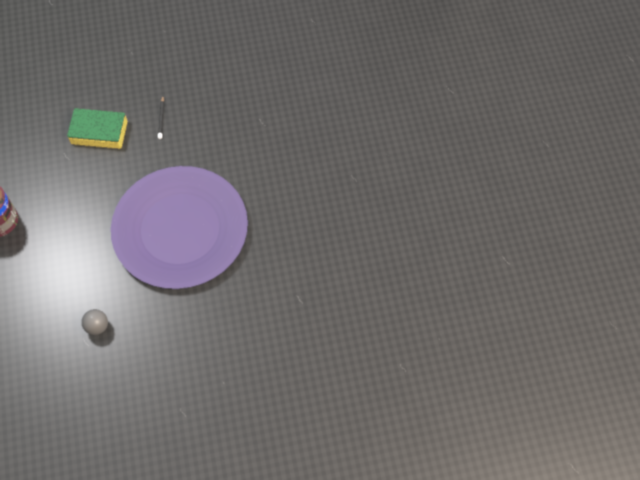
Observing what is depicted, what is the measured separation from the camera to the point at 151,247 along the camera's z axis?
155.5cm

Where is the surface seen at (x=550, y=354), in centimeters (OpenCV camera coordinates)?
(38.2, 19.0, 148.0)

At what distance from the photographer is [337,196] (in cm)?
160.5

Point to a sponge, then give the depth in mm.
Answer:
(97, 128), 1631 mm

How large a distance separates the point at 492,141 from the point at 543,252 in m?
0.24

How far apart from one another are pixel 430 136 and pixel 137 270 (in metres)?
0.59

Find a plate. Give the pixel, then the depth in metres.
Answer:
[179, 227], 1.572 metres

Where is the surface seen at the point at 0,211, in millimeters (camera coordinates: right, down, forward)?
(-538, -48, 1504)

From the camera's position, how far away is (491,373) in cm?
146.5

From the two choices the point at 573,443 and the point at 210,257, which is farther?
the point at 210,257

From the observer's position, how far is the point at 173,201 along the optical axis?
159.4 centimetres

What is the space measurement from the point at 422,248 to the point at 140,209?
50.2 centimetres

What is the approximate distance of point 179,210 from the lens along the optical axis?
158.7cm

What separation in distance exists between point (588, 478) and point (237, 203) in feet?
2.42

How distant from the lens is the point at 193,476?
4.563 feet

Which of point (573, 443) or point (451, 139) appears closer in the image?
point (573, 443)

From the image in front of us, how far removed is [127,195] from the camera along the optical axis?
62.45 inches

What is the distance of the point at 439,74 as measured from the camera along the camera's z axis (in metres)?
1.72

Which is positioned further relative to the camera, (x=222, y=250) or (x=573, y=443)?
(x=222, y=250)
